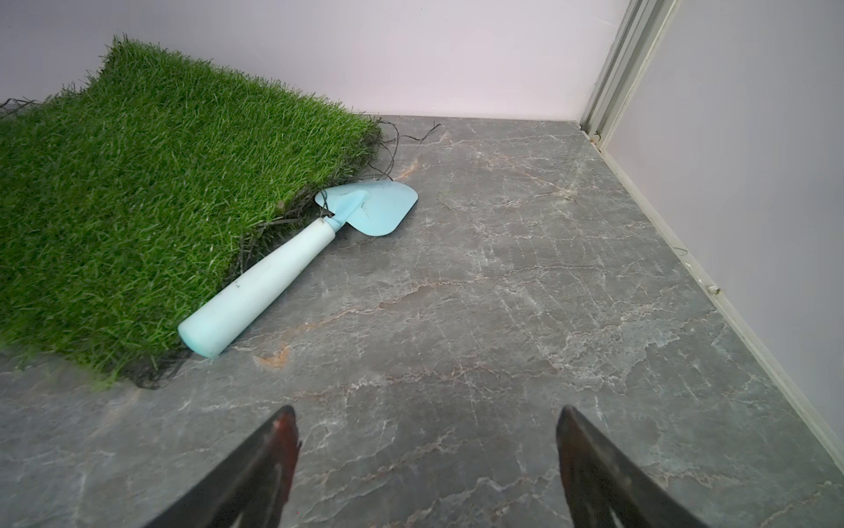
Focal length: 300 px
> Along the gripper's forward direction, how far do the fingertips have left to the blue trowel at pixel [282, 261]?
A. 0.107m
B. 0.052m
A.
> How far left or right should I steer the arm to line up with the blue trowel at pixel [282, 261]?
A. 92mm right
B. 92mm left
B.
